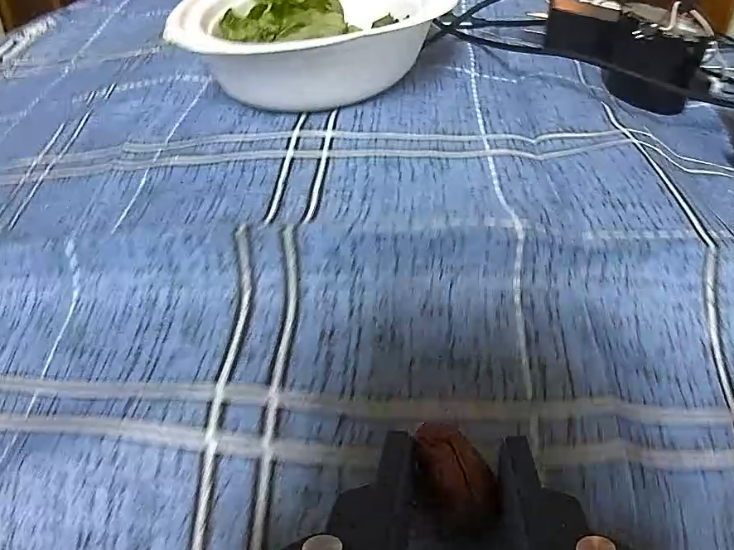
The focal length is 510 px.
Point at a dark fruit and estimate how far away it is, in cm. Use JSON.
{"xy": [455, 484], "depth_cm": 11.1}
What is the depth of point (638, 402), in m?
0.14
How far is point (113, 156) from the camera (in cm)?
20.4
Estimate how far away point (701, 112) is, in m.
0.27
